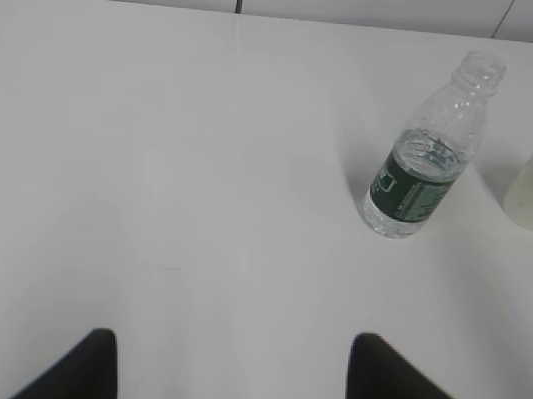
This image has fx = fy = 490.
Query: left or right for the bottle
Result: Right.
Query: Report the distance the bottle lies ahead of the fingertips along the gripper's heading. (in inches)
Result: 10.2 inches.
